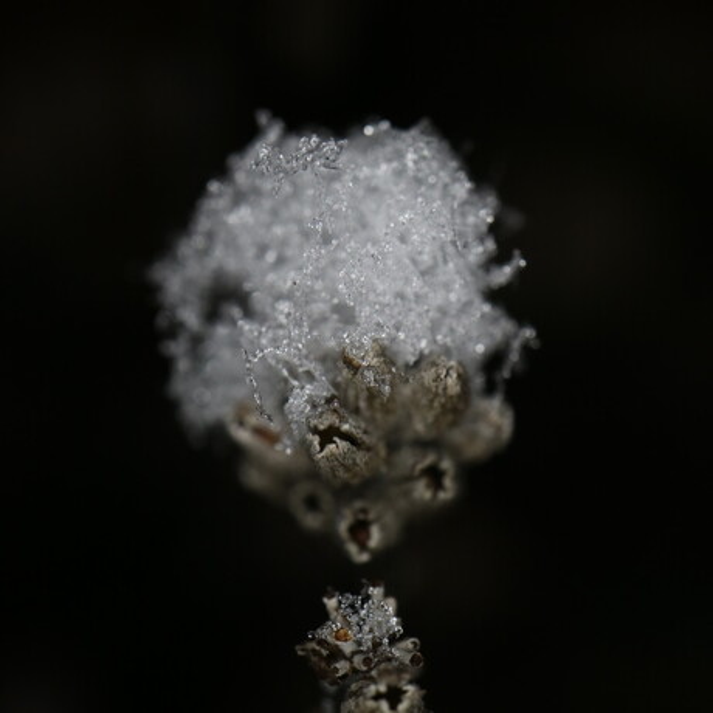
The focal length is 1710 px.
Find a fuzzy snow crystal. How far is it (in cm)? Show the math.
Position in the image: (343, 323)
Edge pixels: (315, 137), (377, 549)
Apparent size = sqrt((377 - 315)^2 + (549 - 137)^2) = 417 px
Real size ≈ 2.5 cm
Distance = focal length * real size / apparent size = 1710 * 2.5 / 417 = 10.3 cm
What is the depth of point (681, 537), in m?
0.13
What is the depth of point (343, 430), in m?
0.10
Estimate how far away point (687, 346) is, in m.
0.13
